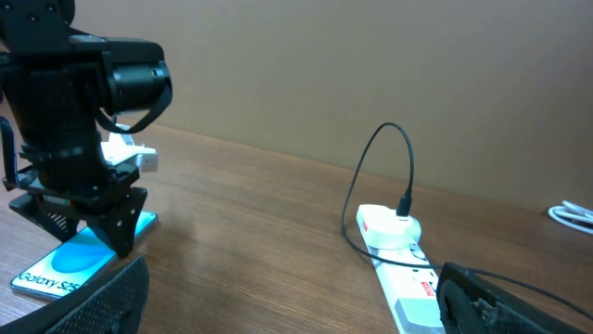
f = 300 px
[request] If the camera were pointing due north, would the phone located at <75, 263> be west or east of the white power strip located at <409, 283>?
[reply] west
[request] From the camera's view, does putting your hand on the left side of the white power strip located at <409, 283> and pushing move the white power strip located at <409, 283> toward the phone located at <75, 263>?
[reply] no
